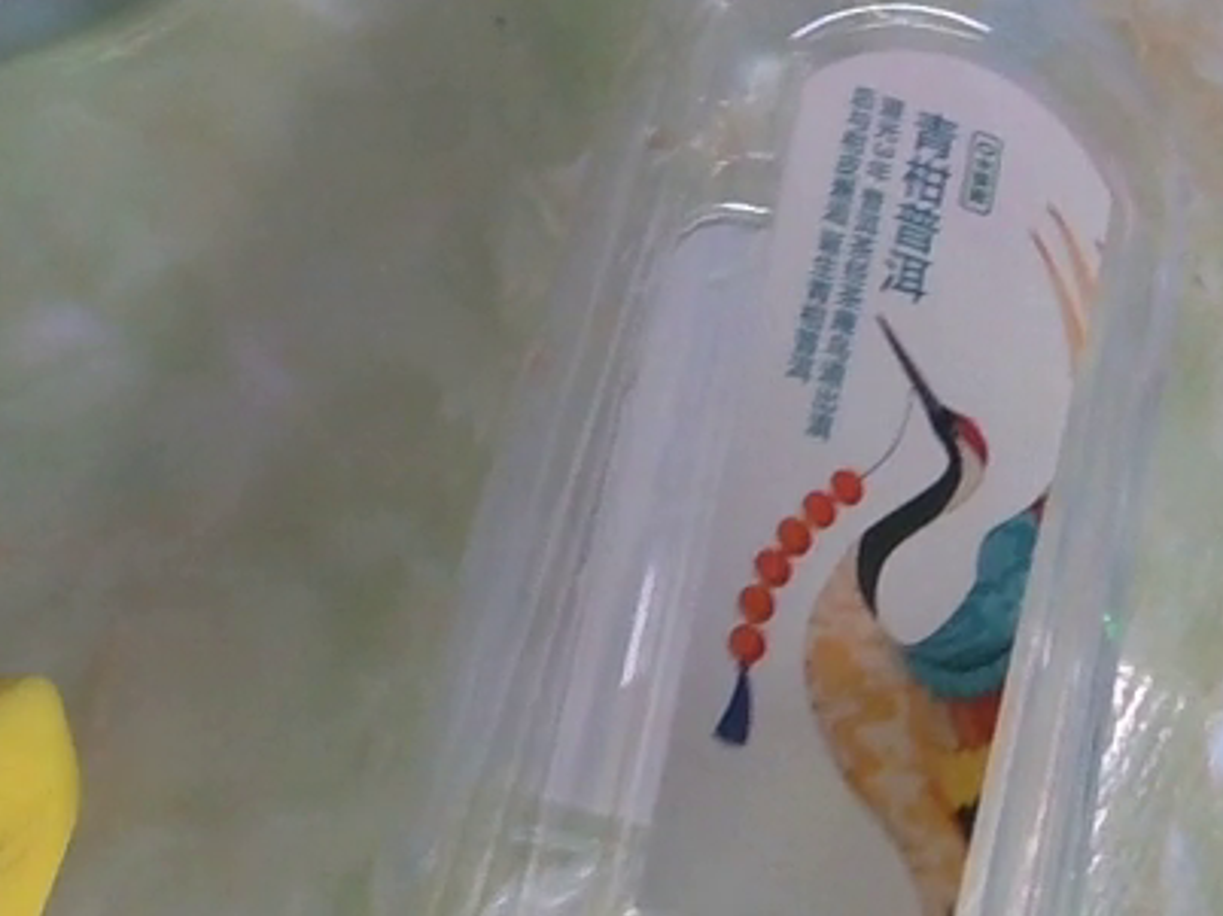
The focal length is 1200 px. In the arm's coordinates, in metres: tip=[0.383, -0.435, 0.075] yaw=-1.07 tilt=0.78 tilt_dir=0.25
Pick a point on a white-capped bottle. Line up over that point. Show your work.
White-capped bottle: at (759, 768)
Where the gripper would land: (661, 668)
Offset right in the image ~ 0.006 m
Offset up in the image ~ -0.007 m
Image right, in the arm's axes = (cos(yaw), sin(yaw)) = (cos(-1.07), sin(-1.07)) = (0.480, -0.877)
Image up, in the arm's axes = (-sin(yaw), cos(yaw)) = (0.877, 0.480)
Move = offset right * image right + offset up * image up = 0.006 * (0.480, -0.877) + (-0.007) * (0.877, 0.480) = (-0.003, -0.009) m
Target = tip + move = (0.383, -0.435) + (-0.003, -0.009) = (0.380, -0.444) m
Distance to move = sqrt((-0.003)**2 + (-0.009)**2) = 0.009 m
Lined up to begin with (within 0.02 m)? 0.009 < 0.02, so yes
